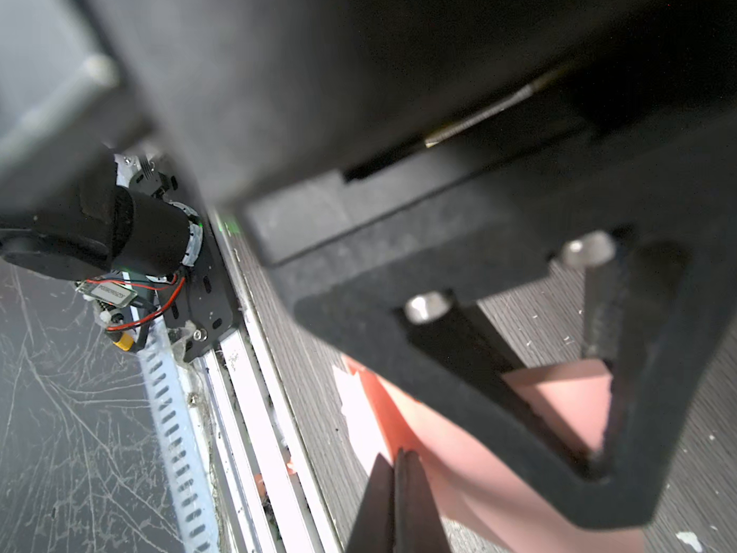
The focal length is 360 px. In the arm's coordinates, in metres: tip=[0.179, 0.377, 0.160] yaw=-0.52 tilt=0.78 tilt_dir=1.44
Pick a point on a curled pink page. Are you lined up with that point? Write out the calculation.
Curled pink page: at (480, 493)
Going straight down, the gripper lands at: (486, 405)
Gap right in the picture ≈ 0.019 m
Gap up in the picture ≈ -0.004 m
Picture right, in the arm's axes = (cos(yaw), sin(yaw)) = (cos(-0.52), sin(-0.52)) = (0.868, -0.497)
Picture up, in the arm's axes = (-sin(yaw), cos(yaw)) = (0.497, 0.868)
Move = gap right × picture right + gap up × picture up = 0.019 × (0.868, -0.497) + (-0.004) × (0.497, 0.868) = (0.015, -0.013) m
New position = tip + move = (0.179, 0.377) + (0.015, -0.013) = (0.194, 0.364) m
Length of the move = √(0.015² + (-0.013)²) = 0.01985 m
Lined up (within 0.02 m)? 0.01985 < 0.02, so yes
